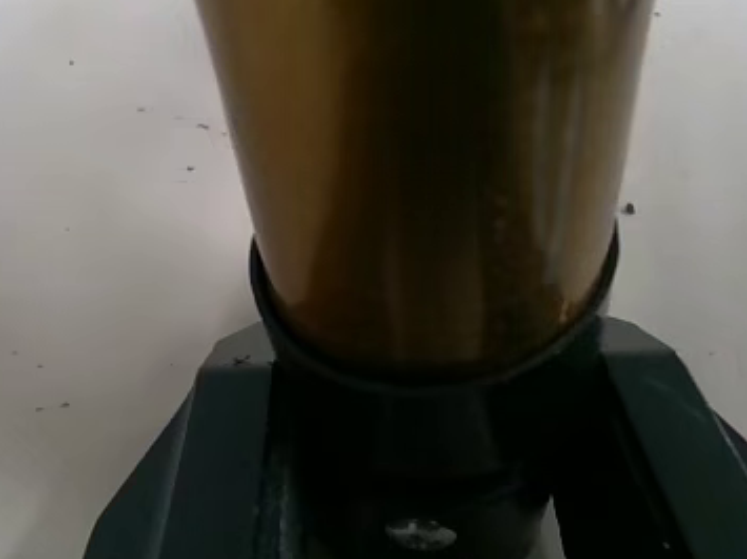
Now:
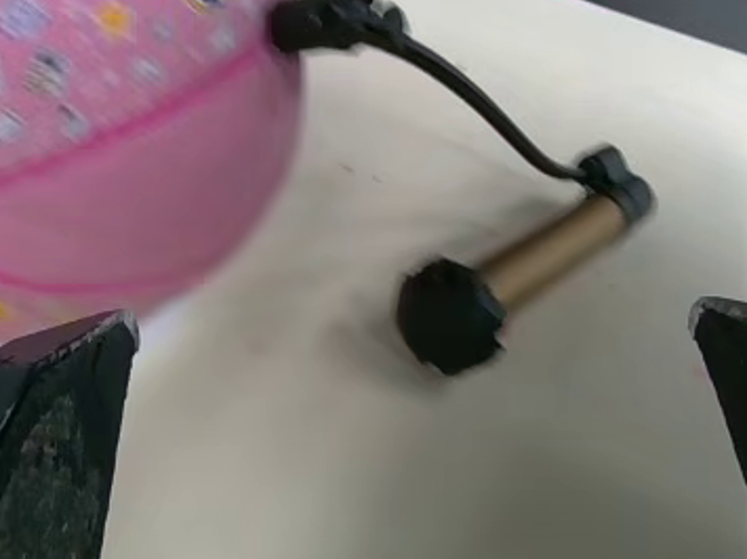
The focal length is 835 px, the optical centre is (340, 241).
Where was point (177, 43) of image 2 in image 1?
out of view
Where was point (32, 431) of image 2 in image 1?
on the gripper
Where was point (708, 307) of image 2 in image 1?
on the gripper
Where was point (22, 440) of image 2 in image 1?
on the gripper
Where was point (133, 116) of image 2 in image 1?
out of view
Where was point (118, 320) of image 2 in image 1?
on the gripper
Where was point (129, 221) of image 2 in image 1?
out of view
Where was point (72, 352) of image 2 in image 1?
on the gripper
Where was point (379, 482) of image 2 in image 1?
out of view
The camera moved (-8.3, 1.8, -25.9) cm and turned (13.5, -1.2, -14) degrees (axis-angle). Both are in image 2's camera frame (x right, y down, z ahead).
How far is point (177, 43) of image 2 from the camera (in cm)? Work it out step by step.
In image 1: out of view, so can't triangulate
Depth by eye ≈ 21.2 cm
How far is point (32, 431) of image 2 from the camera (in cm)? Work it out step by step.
In image 1: it moves with the camera, so can't triangulate
Depth by eye ≈ 7.0 cm
